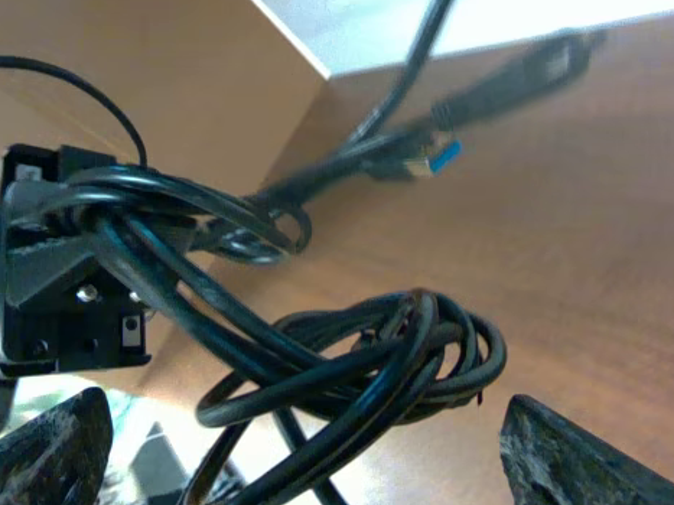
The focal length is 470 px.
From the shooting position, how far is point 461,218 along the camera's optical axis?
60.4cm

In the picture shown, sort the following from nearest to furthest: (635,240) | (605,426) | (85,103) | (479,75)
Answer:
(605,426) → (635,240) → (479,75) → (85,103)

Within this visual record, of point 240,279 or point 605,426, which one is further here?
point 240,279

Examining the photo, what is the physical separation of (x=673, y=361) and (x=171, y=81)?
0.877 m

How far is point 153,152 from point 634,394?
2.745 feet

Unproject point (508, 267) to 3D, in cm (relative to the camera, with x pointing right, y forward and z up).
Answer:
(18.7, 52.1, -1.6)

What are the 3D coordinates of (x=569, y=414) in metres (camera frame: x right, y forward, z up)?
(0.198, 0.410, -0.139)

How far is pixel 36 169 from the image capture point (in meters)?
0.205

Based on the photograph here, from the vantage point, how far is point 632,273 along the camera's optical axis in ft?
1.428

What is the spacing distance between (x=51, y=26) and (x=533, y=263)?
0.825 m

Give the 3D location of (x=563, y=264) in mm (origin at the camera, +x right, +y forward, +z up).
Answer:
(227, 482, -12)

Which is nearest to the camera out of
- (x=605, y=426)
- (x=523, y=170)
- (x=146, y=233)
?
(x=146, y=233)

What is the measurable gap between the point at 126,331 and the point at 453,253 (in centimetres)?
44.2

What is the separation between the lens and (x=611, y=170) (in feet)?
1.640

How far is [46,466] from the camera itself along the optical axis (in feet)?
0.236

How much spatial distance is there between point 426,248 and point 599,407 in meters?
0.275

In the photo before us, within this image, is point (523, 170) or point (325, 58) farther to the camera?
point (325, 58)

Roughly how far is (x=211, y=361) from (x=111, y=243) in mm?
718

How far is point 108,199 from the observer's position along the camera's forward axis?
0.144 m

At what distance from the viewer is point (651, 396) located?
0.379m

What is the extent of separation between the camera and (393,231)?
2.222 feet

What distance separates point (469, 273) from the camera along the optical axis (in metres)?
0.553
